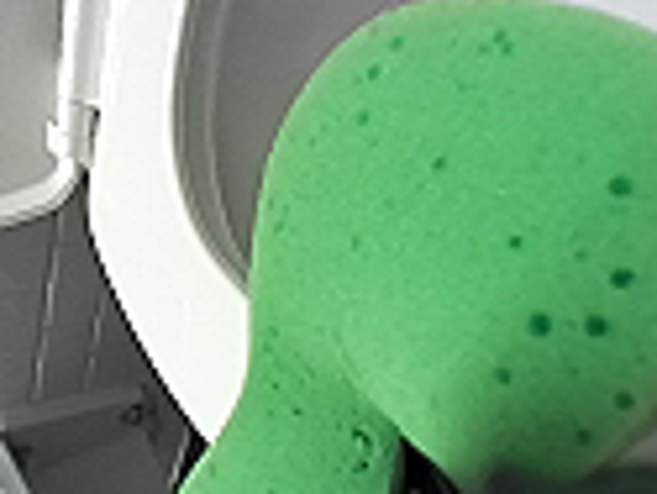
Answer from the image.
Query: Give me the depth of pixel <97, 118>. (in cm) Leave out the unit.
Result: 29.0
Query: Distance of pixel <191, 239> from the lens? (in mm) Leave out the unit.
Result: 254
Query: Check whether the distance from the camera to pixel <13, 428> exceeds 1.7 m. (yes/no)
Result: No
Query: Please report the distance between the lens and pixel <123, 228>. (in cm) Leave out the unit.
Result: 28.5
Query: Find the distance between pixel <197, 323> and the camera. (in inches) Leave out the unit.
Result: 9.9
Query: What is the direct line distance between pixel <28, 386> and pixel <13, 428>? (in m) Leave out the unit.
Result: 0.064
